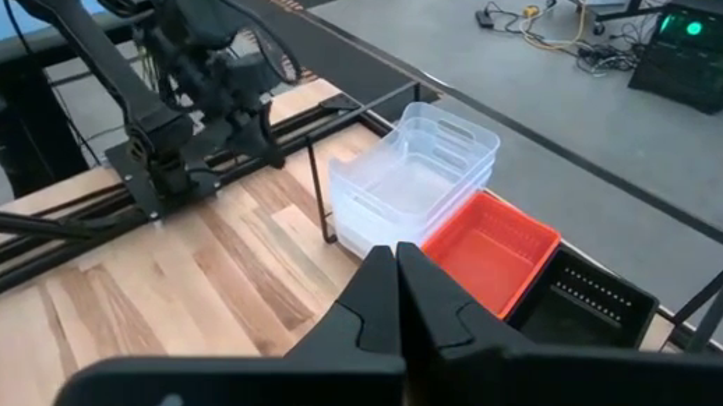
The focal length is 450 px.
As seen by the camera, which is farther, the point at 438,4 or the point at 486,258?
the point at 438,4

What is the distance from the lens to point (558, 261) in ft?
1.781

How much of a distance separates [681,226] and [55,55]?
7.328 feet

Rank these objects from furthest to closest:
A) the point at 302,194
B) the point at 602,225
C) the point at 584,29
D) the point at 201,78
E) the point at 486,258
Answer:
1. the point at 584,29
2. the point at 602,225
3. the point at 302,194
4. the point at 486,258
5. the point at 201,78

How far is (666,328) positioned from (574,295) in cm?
13.3

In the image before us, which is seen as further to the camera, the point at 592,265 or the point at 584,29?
the point at 584,29

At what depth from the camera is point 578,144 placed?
7.524 feet

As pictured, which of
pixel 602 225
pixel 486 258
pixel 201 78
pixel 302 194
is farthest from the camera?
pixel 602 225

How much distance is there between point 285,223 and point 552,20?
3331mm

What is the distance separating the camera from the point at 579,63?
2.889 metres

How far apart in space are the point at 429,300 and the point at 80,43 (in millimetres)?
678

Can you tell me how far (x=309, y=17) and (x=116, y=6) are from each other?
120.95 inches

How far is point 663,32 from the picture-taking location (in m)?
2.475

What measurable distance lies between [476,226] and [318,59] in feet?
8.046

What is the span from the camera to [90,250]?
2.119ft

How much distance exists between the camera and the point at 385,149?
2.109 feet

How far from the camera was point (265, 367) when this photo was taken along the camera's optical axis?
1.38 inches

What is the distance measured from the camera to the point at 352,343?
6.1cm

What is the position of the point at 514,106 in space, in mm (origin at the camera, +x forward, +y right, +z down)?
(2510, 842, -535)

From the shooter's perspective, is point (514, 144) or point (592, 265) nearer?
point (592, 265)

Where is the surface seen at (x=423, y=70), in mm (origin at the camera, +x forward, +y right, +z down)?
(2767, 379, -818)

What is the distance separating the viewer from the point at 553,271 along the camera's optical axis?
1.800 feet

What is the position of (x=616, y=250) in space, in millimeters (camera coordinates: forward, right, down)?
(1804, 994, 184)
